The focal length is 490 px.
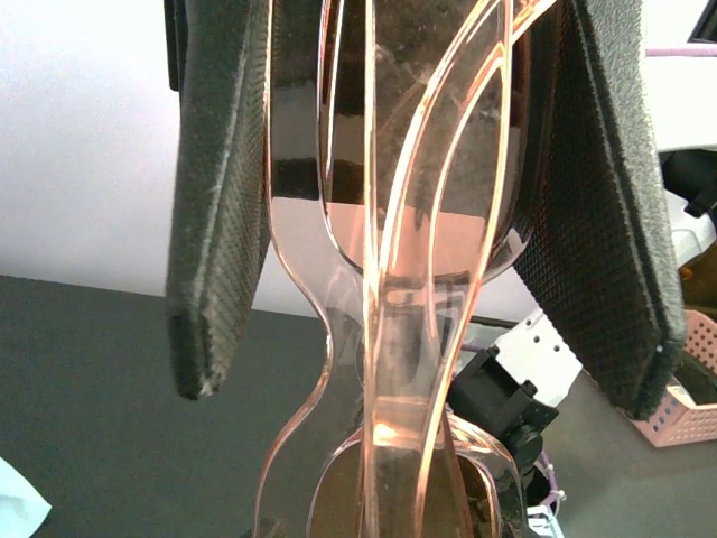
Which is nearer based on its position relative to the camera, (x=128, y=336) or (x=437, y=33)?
(x=437, y=33)

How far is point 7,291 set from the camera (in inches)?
22.37

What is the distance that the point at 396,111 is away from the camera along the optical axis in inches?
2.78

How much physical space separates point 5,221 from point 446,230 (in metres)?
0.679

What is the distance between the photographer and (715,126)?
0.294 meters

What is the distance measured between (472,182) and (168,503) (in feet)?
1.382

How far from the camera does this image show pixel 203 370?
0.051 meters

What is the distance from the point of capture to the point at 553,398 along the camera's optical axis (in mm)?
390

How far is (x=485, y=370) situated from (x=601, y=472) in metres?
0.254

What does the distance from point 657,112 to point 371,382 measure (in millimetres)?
280

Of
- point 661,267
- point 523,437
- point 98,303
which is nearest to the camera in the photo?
point 661,267

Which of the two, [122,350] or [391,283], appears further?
[122,350]

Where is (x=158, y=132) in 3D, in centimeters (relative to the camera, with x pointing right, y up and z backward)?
(-22.4, 15.3, -56.3)

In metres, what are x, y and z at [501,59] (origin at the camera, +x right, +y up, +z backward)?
(0.021, 0.030, -0.069)

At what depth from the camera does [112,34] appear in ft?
1.681

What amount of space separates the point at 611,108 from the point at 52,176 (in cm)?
64.8

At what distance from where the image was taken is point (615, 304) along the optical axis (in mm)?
58

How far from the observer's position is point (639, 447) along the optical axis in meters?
0.599

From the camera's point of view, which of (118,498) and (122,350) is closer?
(118,498)

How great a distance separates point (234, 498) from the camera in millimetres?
418

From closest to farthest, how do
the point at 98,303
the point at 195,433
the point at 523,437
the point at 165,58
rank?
the point at 523,437 → the point at 195,433 → the point at 165,58 → the point at 98,303

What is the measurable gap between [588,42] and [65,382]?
0.537 metres

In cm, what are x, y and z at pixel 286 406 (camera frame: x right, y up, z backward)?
(-7.6, -14.5, -52.1)
